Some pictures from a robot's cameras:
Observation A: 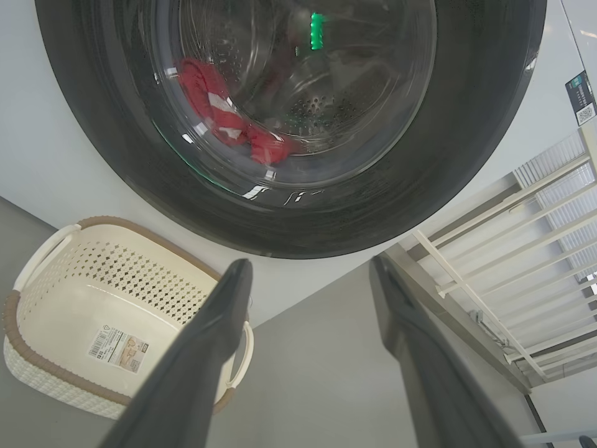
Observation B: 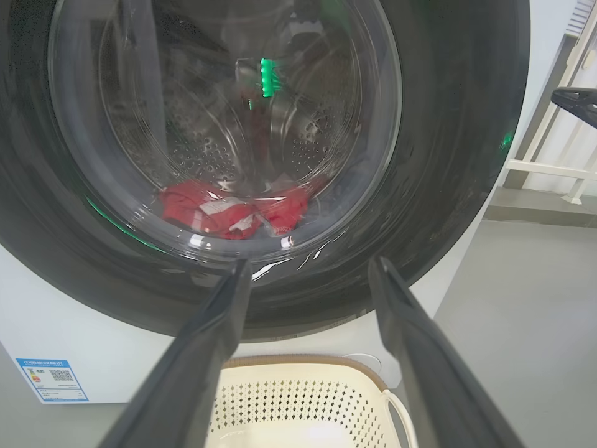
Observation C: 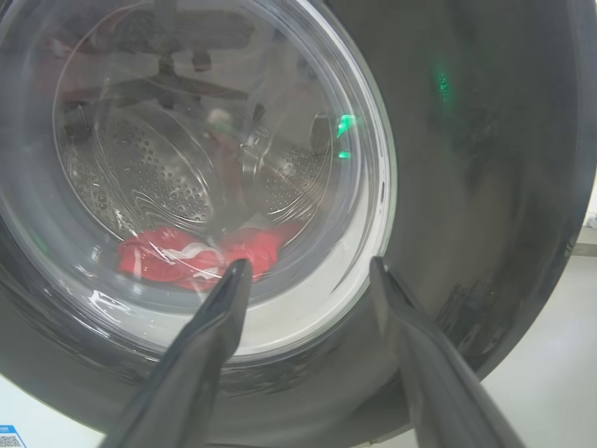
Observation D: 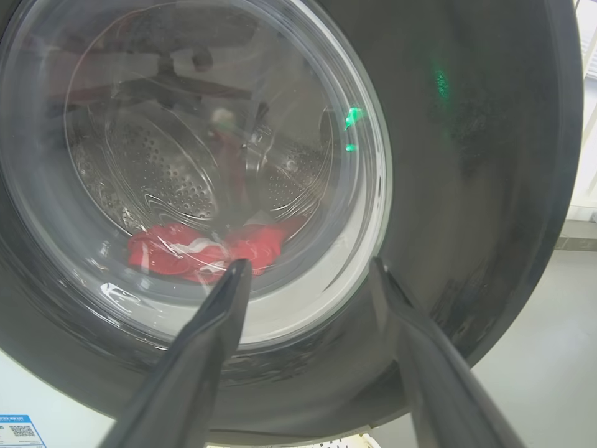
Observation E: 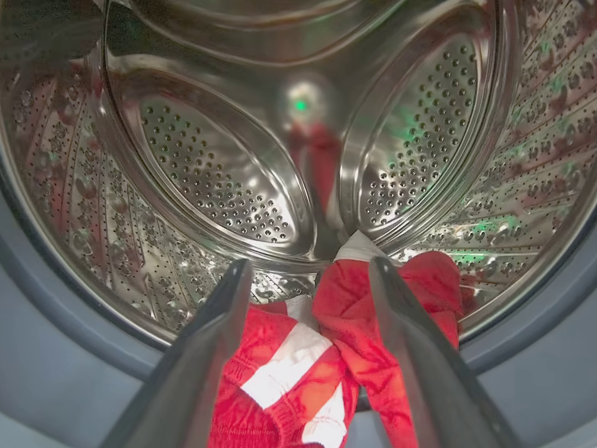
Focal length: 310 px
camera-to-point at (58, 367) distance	0.151 m
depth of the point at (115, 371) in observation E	0.177 m
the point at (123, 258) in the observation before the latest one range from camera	0.326 m
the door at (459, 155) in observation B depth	0.248 m
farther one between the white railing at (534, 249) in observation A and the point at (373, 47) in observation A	the white railing at (534, 249) in observation A
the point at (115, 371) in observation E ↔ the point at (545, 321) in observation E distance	0.243 m
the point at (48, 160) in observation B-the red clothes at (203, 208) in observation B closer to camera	the point at (48, 160) in observation B
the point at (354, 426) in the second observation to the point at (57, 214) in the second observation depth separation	0.183 m
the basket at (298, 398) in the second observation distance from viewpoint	0.457 m
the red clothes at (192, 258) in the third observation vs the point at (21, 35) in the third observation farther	the red clothes at (192, 258) in the third observation
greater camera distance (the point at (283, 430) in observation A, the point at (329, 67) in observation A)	the point at (283, 430) in observation A
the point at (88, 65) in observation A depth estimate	0.291 m
